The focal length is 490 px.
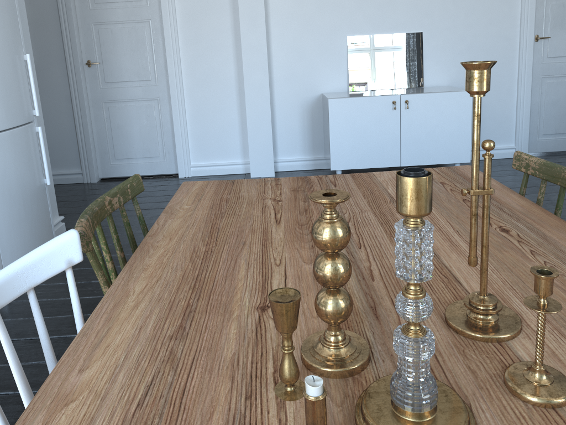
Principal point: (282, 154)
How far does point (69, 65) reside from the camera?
4.47 metres

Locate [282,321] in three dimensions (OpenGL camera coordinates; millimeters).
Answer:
(-1, -208, -606)

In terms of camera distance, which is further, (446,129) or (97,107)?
(97,107)

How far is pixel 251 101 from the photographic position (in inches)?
173

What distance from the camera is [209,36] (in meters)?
4.46

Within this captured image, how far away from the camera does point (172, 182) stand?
4.55m

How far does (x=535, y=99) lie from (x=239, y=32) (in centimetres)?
291

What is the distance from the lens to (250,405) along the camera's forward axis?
619mm

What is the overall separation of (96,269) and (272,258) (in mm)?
372

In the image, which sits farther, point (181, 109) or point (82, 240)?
point (181, 109)

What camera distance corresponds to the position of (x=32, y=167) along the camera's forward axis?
9.36 ft

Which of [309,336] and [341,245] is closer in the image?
[341,245]

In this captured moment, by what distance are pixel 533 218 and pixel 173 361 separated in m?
0.92

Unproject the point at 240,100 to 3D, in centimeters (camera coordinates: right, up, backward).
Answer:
(-40, 51, -459)

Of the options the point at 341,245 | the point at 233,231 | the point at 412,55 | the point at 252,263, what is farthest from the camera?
the point at 412,55

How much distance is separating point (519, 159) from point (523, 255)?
0.48 metres

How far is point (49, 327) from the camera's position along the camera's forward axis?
217 centimetres

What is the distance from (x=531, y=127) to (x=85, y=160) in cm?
432

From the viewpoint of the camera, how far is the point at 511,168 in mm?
4361

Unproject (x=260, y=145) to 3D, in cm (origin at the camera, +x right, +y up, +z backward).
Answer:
(-21, 8, -448)

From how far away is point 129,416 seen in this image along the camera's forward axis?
0.61 meters

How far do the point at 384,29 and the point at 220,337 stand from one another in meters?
4.11

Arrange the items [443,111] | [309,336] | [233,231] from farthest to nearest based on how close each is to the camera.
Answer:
[443,111] → [233,231] → [309,336]
